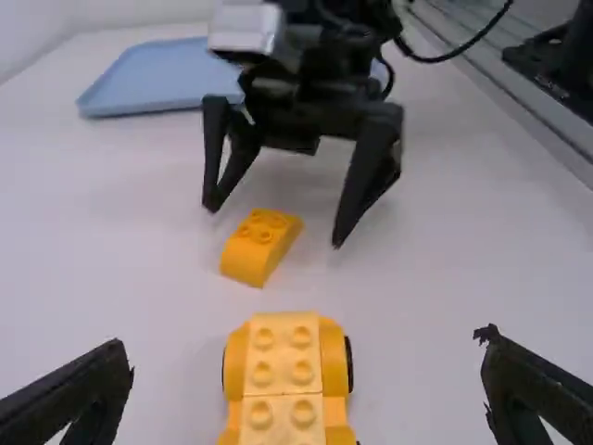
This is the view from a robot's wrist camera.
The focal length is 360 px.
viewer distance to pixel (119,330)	21.3 cm
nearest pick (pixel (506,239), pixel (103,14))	pixel (506,239)
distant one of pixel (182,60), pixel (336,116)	pixel (182,60)
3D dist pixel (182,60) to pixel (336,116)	44.2 cm
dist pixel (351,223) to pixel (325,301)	5.0 cm
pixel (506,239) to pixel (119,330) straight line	26.1 cm
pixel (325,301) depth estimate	22.2 cm
